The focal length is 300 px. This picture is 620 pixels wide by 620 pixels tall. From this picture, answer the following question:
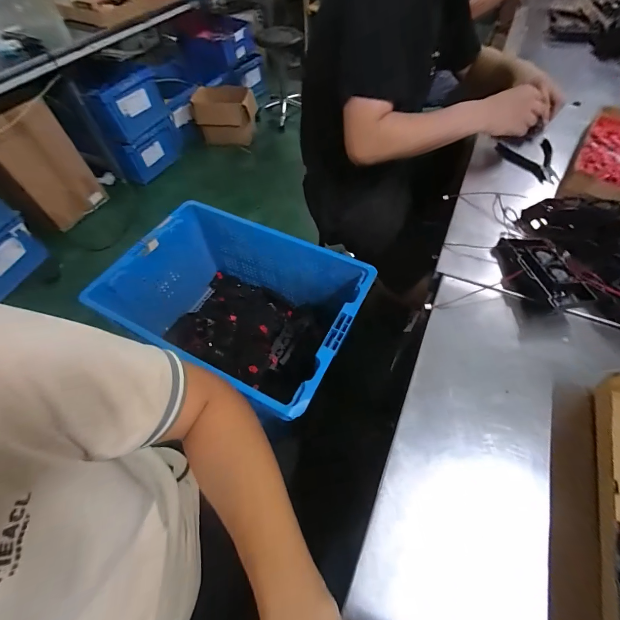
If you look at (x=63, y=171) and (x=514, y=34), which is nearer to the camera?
(x=514, y=34)

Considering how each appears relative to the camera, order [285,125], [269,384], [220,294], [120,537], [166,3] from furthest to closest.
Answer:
[285,125] > [166,3] > [220,294] > [269,384] > [120,537]

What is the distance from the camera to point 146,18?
1521 mm

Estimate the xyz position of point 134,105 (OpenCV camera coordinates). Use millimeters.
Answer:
(-984, -1144, 1704)

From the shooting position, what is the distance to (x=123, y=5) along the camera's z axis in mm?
1452

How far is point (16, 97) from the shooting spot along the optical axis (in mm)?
1287

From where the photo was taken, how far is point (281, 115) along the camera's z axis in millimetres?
2256

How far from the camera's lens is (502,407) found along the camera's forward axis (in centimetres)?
37.3

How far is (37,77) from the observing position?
4.155ft

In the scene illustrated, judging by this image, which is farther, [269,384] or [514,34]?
[514,34]

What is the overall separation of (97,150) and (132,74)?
1.578 ft

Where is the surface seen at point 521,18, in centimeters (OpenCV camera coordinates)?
(74.3, -102.5, 107.0)

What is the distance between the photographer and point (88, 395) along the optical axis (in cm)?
21.6

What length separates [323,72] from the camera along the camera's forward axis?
0.997 meters

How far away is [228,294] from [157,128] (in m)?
1.540

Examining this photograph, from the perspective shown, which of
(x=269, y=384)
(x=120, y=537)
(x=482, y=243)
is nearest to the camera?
(x=120, y=537)

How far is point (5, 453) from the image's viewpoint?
17.0 cm

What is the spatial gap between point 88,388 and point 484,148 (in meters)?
0.789

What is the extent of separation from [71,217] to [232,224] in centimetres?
141.8

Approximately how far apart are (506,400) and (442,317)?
0.129 metres

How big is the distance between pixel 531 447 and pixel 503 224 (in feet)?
1.217

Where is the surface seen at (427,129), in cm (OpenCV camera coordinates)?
(22.7, -34.8, 58.7)

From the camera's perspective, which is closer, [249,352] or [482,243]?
[482,243]
